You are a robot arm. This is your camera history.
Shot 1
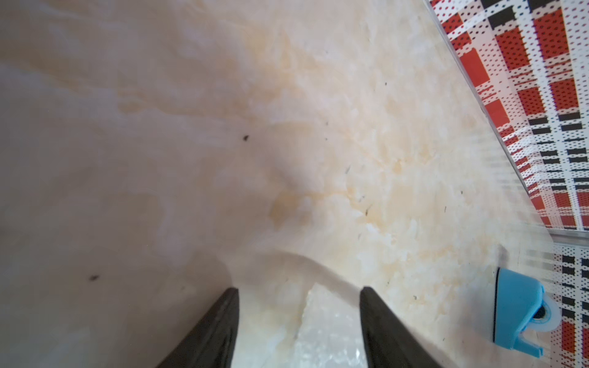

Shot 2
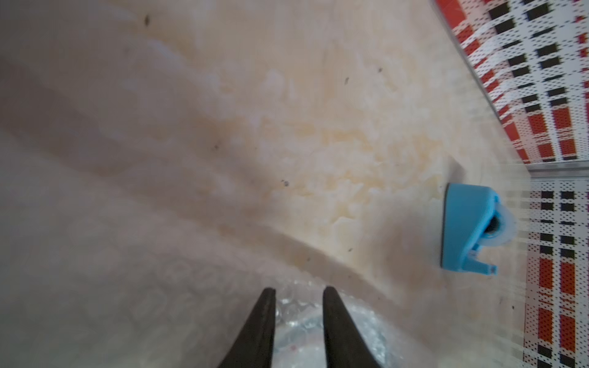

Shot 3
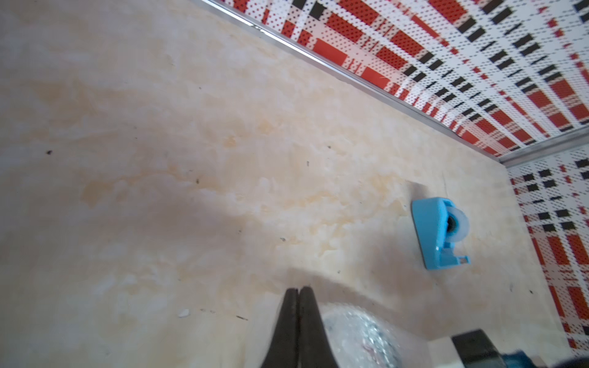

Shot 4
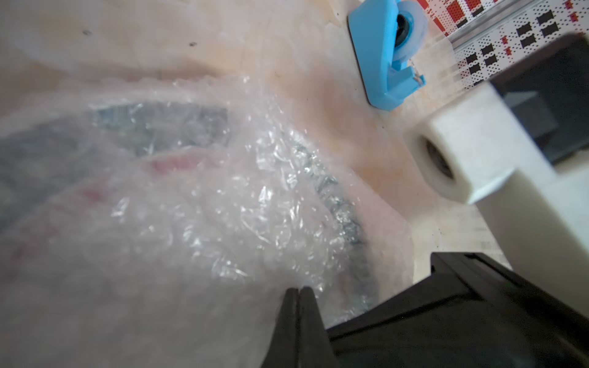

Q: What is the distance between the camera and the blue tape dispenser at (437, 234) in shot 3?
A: 297 mm
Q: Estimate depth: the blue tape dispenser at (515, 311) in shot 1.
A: 281 mm
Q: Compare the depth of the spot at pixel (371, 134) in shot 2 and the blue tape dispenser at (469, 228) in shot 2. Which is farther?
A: the blue tape dispenser at (469, 228) in shot 2
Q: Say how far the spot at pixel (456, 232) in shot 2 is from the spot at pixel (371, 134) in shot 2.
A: 161 mm
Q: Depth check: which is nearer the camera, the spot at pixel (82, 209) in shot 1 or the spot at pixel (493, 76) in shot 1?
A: the spot at pixel (82, 209) in shot 1
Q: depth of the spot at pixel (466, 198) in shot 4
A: 70 mm
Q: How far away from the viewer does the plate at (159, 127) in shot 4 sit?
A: 82 mm
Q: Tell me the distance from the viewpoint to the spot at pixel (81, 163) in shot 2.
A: 81 mm
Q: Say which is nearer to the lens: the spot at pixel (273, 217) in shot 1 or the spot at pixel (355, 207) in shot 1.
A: the spot at pixel (273, 217) in shot 1
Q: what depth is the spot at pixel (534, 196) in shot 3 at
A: 610 mm
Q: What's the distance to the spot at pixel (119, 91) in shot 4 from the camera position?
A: 77 mm
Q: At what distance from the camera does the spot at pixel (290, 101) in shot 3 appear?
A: 281 mm
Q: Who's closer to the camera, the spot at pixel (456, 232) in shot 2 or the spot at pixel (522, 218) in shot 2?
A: the spot at pixel (456, 232) in shot 2
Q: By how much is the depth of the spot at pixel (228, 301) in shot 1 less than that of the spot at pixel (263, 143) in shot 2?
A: 40 mm
